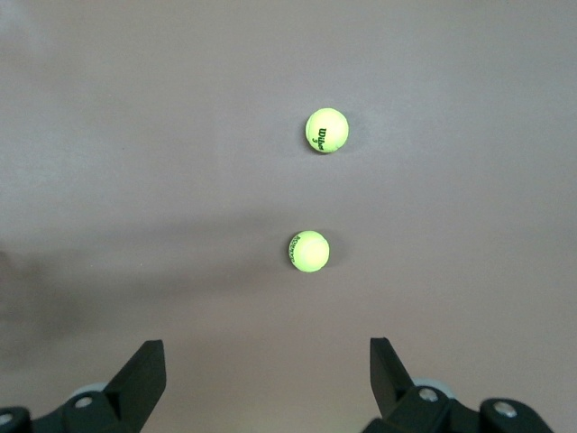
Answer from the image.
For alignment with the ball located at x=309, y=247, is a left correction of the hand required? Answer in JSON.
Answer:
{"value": false}
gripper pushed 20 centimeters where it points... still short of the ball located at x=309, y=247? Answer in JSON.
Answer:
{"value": true}
